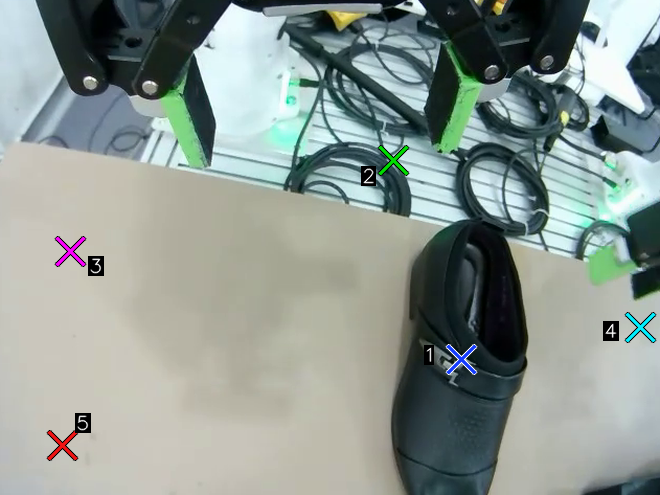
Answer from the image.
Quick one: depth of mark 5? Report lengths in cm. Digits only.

23.6

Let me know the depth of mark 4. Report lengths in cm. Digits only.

39.2

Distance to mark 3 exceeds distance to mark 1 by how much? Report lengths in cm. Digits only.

4.8

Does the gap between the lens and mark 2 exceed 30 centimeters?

Yes.

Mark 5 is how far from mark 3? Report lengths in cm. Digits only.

17.9

